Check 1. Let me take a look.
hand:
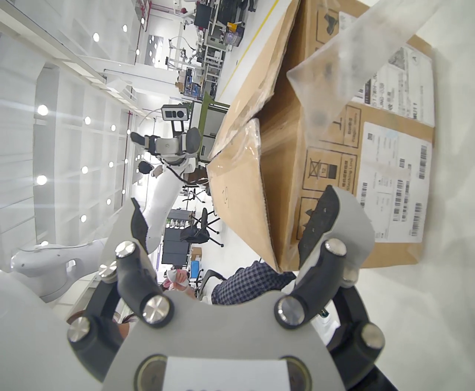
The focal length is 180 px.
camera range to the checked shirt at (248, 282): 2.7 ft
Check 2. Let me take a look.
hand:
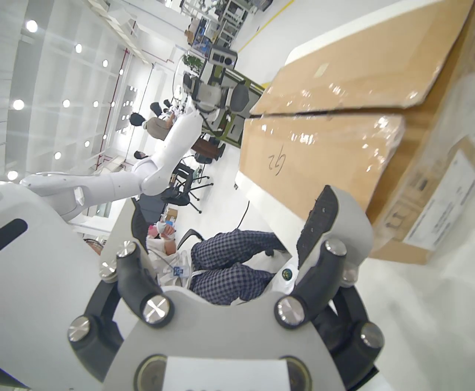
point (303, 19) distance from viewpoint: 7.0 ft
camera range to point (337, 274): 0.2 ft
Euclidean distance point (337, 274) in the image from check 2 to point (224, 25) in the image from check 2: 21.0 ft
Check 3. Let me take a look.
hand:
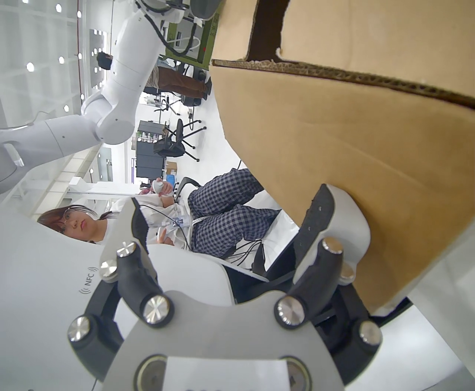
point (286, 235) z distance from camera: 2.2 ft
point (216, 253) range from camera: 2.8 ft
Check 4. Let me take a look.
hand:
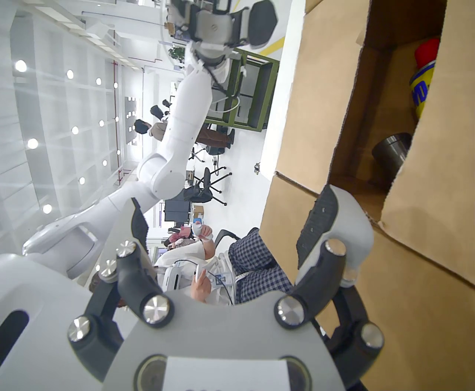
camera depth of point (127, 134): 19.4 ft
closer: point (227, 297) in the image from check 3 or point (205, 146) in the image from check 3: point (227, 297) in the image from check 3
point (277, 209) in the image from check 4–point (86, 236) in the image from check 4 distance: 1.4 ft
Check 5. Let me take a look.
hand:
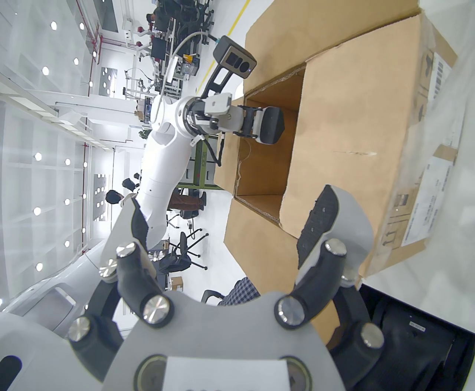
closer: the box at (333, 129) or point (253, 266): the box at (333, 129)
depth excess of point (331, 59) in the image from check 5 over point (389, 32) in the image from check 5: 0.2 ft
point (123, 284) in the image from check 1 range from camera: 0.2 ft
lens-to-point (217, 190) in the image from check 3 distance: 2.8 ft
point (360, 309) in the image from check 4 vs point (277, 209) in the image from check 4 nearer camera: point (360, 309) in the image from check 4
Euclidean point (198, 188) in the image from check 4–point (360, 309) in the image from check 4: 10.5 ft
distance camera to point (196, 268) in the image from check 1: 14.5 ft
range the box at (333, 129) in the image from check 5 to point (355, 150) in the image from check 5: 0.1 ft
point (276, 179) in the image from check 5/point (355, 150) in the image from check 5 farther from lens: point (276, 179) in the image from check 5
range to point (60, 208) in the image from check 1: 13.4 ft
